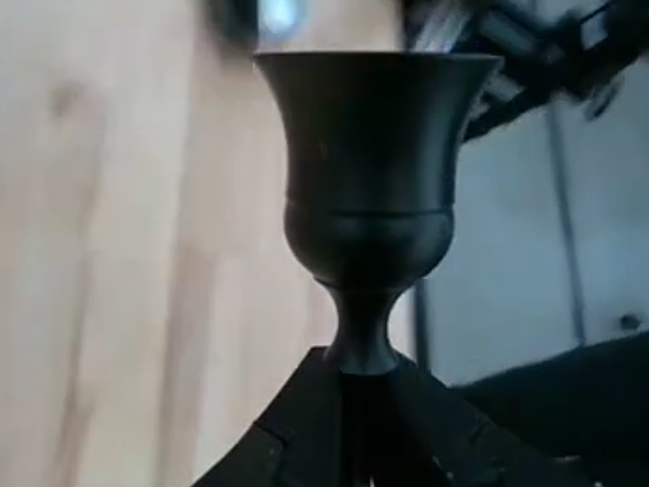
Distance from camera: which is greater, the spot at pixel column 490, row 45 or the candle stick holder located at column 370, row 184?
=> The spot at pixel column 490, row 45
